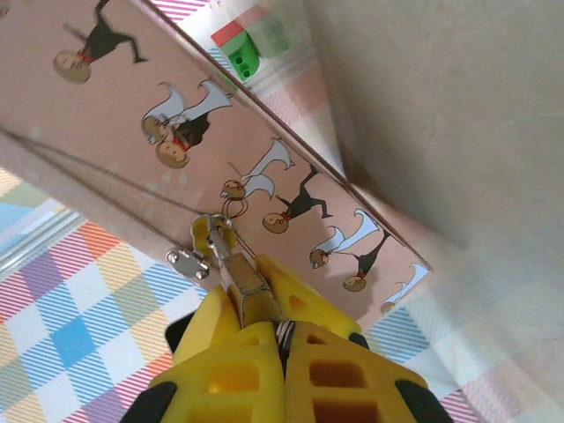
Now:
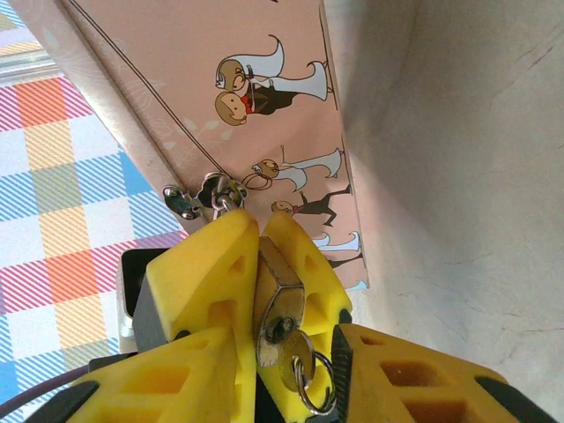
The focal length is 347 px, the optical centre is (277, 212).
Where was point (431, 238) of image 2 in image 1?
[447, 264]
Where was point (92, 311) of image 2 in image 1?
hidden
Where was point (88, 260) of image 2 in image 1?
hidden
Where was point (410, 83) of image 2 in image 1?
[369, 145]
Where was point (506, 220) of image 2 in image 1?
[485, 251]
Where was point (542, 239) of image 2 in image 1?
[513, 265]
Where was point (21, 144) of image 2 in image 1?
[97, 274]
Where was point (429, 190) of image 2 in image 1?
[426, 226]
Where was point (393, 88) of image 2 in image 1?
[361, 148]
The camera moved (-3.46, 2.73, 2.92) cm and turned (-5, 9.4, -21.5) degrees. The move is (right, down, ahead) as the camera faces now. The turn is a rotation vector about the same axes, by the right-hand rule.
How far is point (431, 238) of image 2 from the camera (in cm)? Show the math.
Match in image 1: (447, 264)
Lens distortion: small
Corrected for the turn = (447, 264) rotated by (5, -9.4, 21.5) degrees = (358, 276)
Disparity in x = 358 - 431 = -73 px
Pixels from centre = 358 - 277 = 81 px
Depth = (focal length × move right - pixels from centre × move ahead) / disparity = (347 × (-3.46) - 81 × 2.92) / (-73) = (-1200.62 - 236.52) / (-73) = -1437.14 / (-73) = 19.7 cm
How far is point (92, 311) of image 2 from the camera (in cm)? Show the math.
Match in image 1: hidden, so can't triangulate
Depth ≈ 65.8 cm
